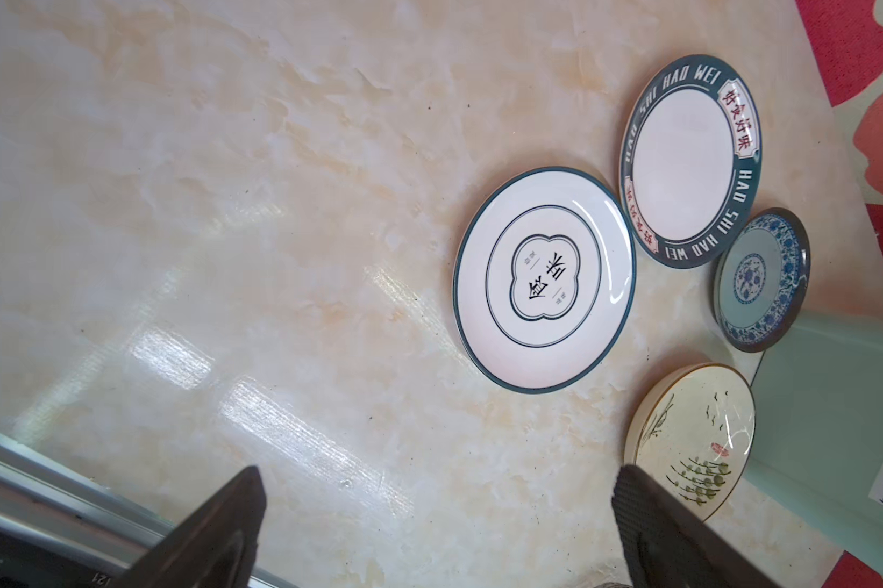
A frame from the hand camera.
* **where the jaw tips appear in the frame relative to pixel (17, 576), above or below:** Above.
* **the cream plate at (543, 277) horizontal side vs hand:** Right.
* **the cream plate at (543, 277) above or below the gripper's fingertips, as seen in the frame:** Above.
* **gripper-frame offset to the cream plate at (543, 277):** Right: 94 mm, down: 55 mm and forward: 221 mm.
